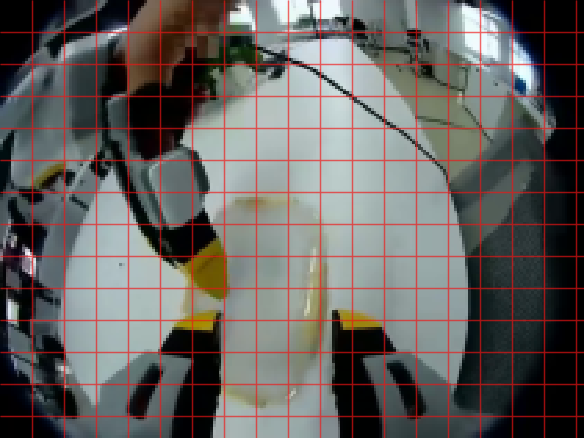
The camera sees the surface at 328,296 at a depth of 0.194 metres.
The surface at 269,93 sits 0.495 metres from the camera.
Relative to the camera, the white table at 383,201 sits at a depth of 0.226 metres.
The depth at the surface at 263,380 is 0.164 metres.
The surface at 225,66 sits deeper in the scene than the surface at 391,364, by 0.370 metres.
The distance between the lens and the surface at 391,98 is 0.336 metres.
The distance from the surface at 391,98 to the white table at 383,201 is 0.309 metres.
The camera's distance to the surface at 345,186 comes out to 0.256 metres.
